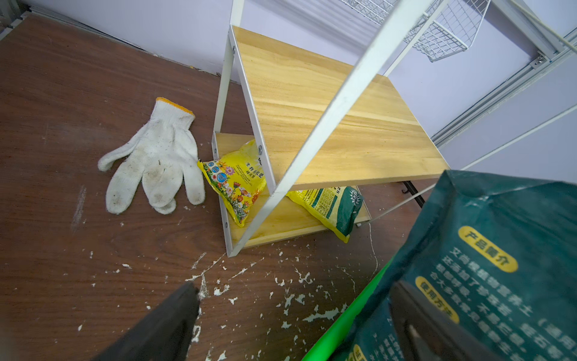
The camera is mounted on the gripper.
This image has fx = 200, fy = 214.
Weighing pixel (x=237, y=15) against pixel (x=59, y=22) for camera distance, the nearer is pixel (x=237, y=15).
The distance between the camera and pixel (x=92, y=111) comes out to 0.324 m.
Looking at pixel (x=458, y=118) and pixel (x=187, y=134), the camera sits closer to pixel (x=187, y=134).
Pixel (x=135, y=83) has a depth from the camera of 0.385 m.
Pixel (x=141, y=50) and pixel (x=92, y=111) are 0.195 m apart.
